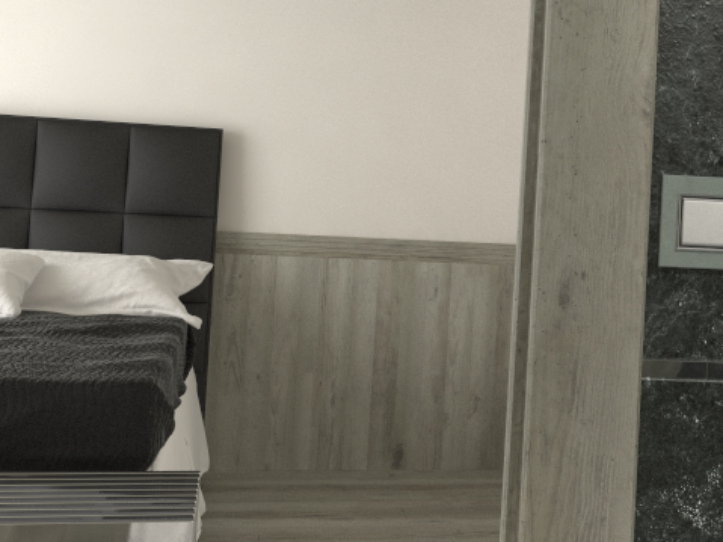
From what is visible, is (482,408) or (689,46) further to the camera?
(482,408)

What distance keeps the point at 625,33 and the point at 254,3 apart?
4982mm

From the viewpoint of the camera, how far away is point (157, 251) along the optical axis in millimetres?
6438

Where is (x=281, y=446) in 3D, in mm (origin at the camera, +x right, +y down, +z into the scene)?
(-366, 840, 6696)

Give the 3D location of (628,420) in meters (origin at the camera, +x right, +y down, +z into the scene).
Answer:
(0.36, 0.21, 1.80)

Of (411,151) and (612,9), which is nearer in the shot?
(612,9)

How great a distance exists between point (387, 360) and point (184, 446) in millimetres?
1805

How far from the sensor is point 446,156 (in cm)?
670

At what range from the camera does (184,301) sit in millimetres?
6477

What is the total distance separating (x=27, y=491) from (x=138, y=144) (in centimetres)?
323

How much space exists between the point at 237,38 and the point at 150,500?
3656 mm

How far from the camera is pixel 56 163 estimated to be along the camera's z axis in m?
6.41

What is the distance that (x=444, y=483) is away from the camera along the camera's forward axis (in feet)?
21.0

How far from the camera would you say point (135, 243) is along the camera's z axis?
6.44m

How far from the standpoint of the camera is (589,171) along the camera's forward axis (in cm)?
179

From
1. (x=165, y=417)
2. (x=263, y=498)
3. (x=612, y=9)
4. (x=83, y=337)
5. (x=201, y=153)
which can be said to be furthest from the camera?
(x=201, y=153)

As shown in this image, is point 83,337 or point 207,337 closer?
point 83,337

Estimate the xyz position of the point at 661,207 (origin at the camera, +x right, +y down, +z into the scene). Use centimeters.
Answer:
(41, -9, 179)

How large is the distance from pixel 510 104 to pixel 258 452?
2.10 metres

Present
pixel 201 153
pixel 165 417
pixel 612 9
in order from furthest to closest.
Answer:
pixel 201 153 → pixel 165 417 → pixel 612 9

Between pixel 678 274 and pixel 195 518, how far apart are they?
189 cm

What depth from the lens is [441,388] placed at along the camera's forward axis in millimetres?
6751

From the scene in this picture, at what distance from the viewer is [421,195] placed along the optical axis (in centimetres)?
670
